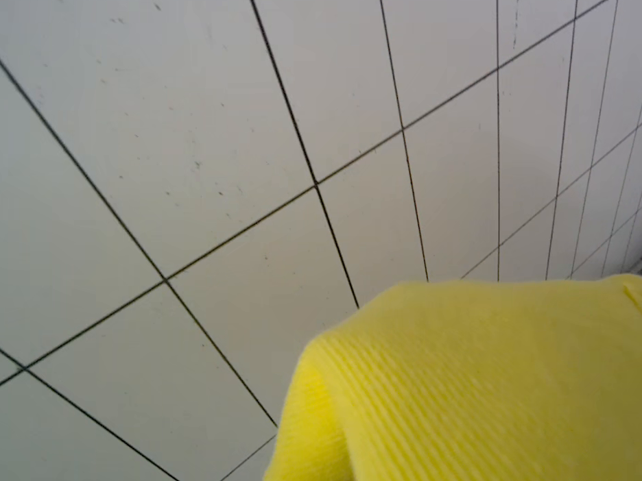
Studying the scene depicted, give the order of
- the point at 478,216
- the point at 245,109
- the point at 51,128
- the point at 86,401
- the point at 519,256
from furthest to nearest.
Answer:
1. the point at 519,256
2. the point at 478,216
3. the point at 86,401
4. the point at 245,109
5. the point at 51,128

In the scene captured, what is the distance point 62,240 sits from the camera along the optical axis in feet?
0.704

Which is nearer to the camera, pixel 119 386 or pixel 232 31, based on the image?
pixel 232 31

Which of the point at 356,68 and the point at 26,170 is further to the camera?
the point at 356,68

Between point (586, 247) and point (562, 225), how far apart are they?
0.296 feet

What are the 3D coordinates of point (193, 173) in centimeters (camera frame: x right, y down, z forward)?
(-5.7, -3.1, 22.5)

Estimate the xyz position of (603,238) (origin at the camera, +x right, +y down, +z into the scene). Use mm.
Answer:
(363, -2, 544)

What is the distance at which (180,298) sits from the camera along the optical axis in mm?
261

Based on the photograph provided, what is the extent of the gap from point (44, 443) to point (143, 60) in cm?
19.2

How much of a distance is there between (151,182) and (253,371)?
15.1 centimetres

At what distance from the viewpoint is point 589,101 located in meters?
0.369

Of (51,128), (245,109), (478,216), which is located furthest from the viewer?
(478,216)

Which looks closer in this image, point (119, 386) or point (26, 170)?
point (26, 170)

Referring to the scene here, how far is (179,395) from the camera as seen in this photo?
301mm

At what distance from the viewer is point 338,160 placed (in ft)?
0.859

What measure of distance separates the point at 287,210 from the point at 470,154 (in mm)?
145

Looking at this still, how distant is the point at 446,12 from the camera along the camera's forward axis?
24.3 centimetres

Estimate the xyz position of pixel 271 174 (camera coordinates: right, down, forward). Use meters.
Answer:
(-0.024, -0.033, 0.246)

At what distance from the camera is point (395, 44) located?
23.8 centimetres

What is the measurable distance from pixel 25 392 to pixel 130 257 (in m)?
0.076

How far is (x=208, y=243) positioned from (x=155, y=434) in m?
0.127

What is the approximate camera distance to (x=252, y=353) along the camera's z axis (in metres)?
0.313

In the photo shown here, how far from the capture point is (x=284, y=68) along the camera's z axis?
0.709 ft
